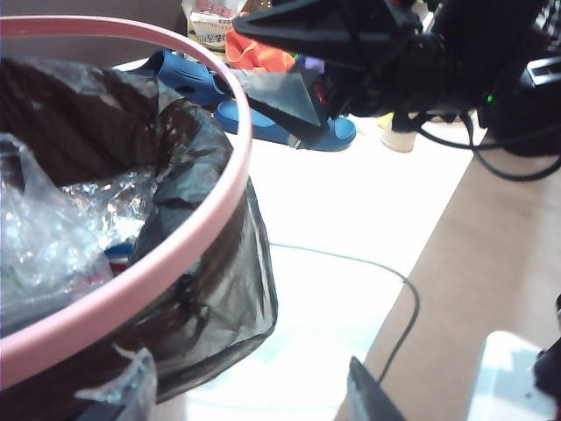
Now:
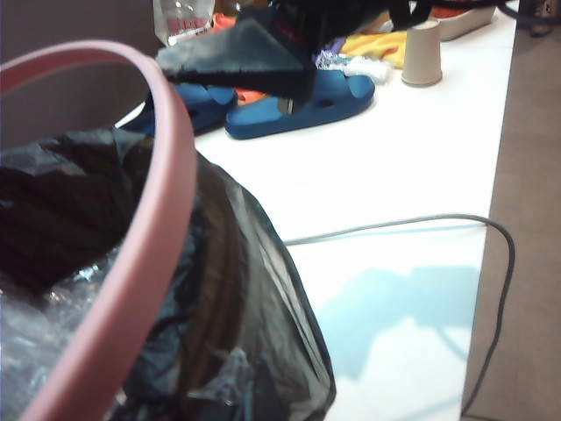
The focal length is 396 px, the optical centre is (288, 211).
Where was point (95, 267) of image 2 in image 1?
[96, 186]
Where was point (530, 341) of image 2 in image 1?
[405, 402]
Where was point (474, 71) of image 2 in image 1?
[440, 153]
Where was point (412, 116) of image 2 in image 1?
[378, 169]
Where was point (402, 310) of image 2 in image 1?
[316, 323]
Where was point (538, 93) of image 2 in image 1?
[484, 193]
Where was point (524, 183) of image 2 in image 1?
[446, 264]
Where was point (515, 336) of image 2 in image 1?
[394, 393]
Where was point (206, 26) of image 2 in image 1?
[231, 19]
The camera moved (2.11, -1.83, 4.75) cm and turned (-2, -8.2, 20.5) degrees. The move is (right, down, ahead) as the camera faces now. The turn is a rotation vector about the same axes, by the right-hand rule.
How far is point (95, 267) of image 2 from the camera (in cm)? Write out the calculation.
Same point in image 1: (96, 186)
Lens distortion: small
Corrected for the turn = (96, 186) rotated by (2, 8.2, -20.5) degrees = (162, 230)
Disparity in x = 162 - 95 = 67 px
Pixels from centre = 162 - 288 = -126 px
Depth = (focal length * move right - pixels from centre * move ahead) / disparity = (396 * 2.11 - (-126) * 4.75) / 67 = (835.56 - (-598.5)) / 67 = 1434.06 / 67 = 21.4 cm
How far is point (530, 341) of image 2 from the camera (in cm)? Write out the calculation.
Same point in image 1: (405, 402)
Lens distortion: small
Corrected for the turn = (405, 402) rotated by (2, 8.2, -20.5) degrees = (528, 332)
Disparity in y = 332 - 341 = -9 px, too small to triangulate
Estimated depth ~ 121.2 cm
